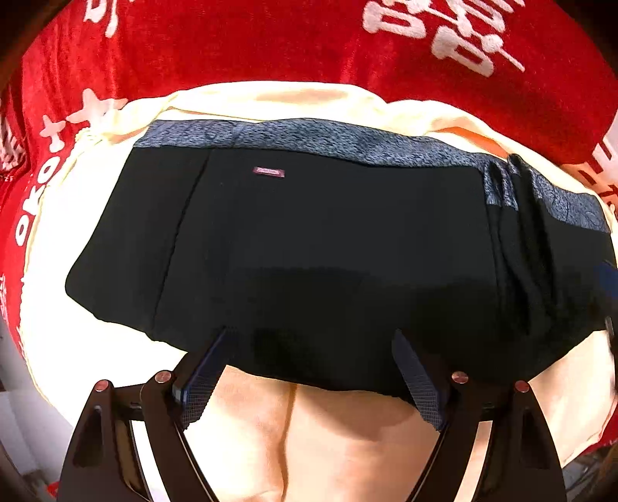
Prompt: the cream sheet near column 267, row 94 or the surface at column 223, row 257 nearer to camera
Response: surface at column 223, row 257

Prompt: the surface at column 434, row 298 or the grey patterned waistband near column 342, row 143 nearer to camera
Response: surface at column 434, row 298

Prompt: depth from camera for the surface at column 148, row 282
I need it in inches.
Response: 5.4

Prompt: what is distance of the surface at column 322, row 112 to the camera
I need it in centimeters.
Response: 19.8

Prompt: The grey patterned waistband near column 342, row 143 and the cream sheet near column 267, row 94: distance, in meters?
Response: 0.104

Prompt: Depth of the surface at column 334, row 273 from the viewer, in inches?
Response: 5.8

